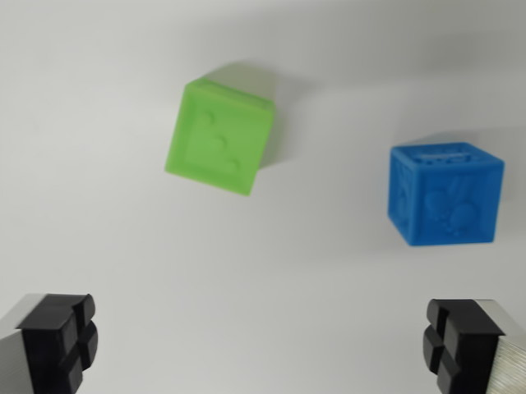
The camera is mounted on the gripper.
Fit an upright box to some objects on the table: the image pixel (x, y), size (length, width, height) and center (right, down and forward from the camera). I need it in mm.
green cube: [221, 133]; [56, 53, 55]; [-25, -43, 272] mm
blue cube: [440, 194]; [57, 56, 52]; [119, -5, 284] mm

